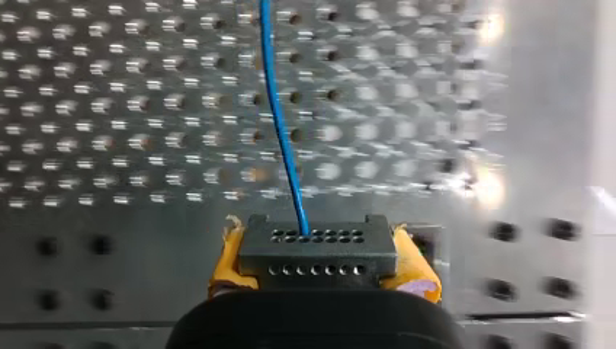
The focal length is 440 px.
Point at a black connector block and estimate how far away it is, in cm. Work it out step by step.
Pixel: (318, 243)
Edge pixels: (240, 252), (395, 252)
Span in pixels = 395 - 240 = 155 px
Real span ≈ 4.2 cm
Distance from the camera = focal length · real span / span in pixels = 440 · 4.2 / 155 = 11.9 cm
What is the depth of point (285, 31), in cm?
22.5
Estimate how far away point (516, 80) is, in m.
0.218
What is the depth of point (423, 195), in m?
0.225
